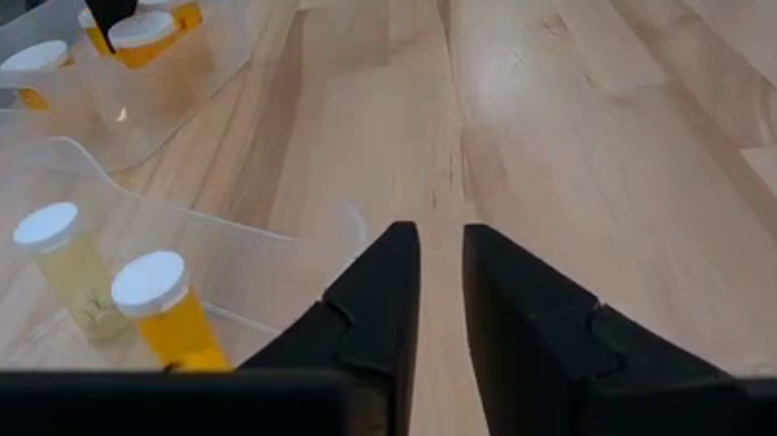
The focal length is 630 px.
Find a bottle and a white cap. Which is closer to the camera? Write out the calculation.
Bottle: pixel (52, 239), depth ≈ 25.7 cm
White cap: pixel (150, 281), depth ≈ 22.0 cm
Depths: 22.0 < 25.7
Closer: white cap
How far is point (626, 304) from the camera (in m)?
0.258
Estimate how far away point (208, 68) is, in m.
0.487
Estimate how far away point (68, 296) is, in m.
0.276
